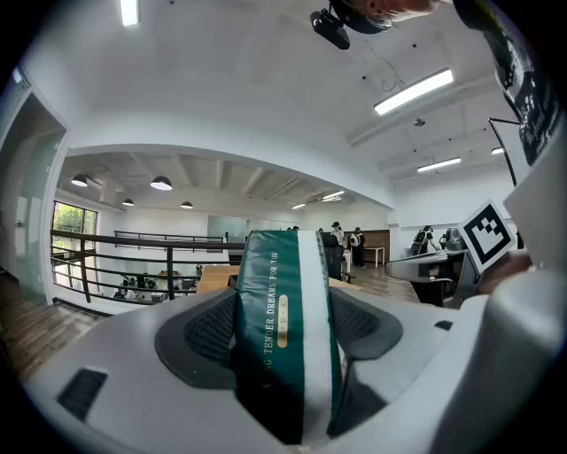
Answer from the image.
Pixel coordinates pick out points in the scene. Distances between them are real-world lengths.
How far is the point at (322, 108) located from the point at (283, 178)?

3.41 m

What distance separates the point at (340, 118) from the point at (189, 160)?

4.69 m

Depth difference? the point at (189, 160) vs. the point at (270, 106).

1.87 m

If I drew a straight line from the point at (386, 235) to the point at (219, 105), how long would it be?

6.12 m

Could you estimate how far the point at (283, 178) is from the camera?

5.42 m

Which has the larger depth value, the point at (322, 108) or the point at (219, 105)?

the point at (322, 108)

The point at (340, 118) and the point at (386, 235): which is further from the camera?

the point at (386, 235)

